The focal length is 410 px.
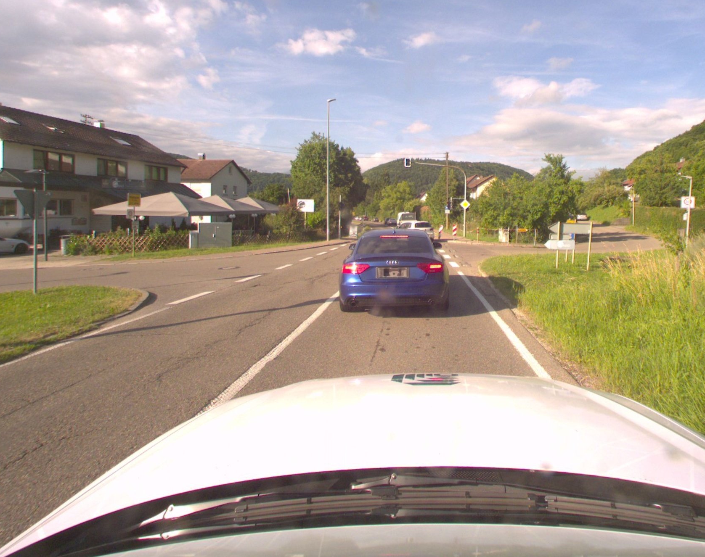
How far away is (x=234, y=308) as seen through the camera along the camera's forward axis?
803cm

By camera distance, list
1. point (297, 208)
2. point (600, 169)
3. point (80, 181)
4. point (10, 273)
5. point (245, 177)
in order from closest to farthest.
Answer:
point (10, 273), point (297, 208), point (80, 181), point (245, 177), point (600, 169)

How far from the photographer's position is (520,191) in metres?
28.3

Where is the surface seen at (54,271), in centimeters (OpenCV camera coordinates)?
(-1214, -49, 1945)

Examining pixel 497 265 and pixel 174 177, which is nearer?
pixel 497 265

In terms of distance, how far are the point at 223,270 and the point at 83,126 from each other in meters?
33.2

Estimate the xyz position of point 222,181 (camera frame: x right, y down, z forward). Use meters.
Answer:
(-16.26, -12.63, 54.87)

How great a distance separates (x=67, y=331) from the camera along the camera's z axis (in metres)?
6.89

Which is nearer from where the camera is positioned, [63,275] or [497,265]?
[497,265]

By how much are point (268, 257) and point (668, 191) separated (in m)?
44.4

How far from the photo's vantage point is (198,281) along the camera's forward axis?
1263 cm

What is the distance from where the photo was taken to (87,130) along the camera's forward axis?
128ft

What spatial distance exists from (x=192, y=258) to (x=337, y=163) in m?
51.6

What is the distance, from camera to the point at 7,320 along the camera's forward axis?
891cm

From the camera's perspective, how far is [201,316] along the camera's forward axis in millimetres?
7523

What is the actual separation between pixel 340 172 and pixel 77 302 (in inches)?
2524

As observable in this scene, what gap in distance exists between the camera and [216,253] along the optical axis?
23.4m

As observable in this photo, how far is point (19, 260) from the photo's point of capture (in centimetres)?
2532

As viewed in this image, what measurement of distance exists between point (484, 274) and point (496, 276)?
56 cm

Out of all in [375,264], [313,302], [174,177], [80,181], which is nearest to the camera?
[375,264]

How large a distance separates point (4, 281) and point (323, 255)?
11155 mm

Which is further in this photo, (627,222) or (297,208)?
(627,222)

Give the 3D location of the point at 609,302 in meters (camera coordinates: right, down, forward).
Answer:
(4.04, 0.40, 5.95)
